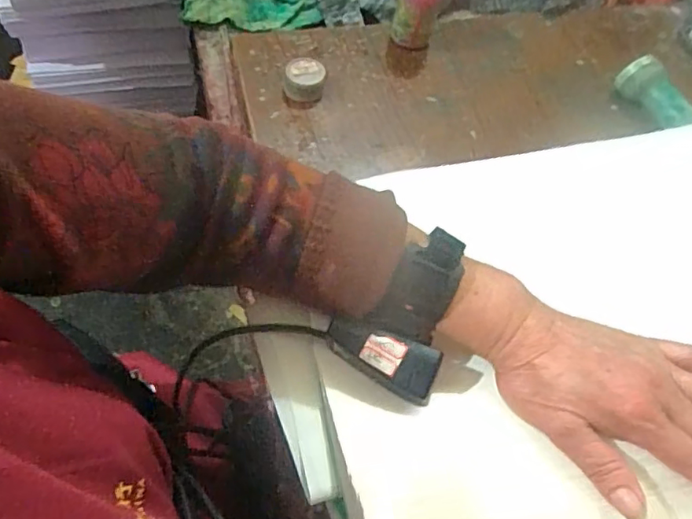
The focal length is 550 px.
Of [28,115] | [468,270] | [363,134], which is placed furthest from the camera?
[363,134]

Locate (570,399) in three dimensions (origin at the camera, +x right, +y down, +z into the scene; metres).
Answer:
(0.121, 0.076, 0.313)

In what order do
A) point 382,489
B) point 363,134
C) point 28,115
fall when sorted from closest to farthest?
1. point 28,115
2. point 382,489
3. point 363,134

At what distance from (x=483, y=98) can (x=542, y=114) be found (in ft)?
0.234

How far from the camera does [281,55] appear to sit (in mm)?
657

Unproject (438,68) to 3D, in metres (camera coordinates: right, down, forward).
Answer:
(0.106, -0.225, 0.669)

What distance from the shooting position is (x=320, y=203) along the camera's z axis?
1.034 feet

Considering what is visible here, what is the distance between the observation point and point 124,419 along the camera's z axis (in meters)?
0.307

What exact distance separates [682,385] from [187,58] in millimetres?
856

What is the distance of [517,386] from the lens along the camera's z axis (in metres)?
0.321

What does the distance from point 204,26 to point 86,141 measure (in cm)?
56.7

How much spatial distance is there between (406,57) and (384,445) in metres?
0.499

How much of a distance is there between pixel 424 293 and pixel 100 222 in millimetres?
182

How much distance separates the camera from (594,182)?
0.490 meters

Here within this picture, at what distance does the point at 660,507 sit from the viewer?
1.007 ft

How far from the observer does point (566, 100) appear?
0.688m

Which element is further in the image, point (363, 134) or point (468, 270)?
point (363, 134)

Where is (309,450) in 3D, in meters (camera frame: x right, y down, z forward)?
(-0.023, 0.116, 0.332)

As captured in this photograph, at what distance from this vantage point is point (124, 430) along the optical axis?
11.81 inches

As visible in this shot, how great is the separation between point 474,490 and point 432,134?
420mm

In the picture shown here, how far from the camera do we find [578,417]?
0.310 m

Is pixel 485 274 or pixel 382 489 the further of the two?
pixel 485 274
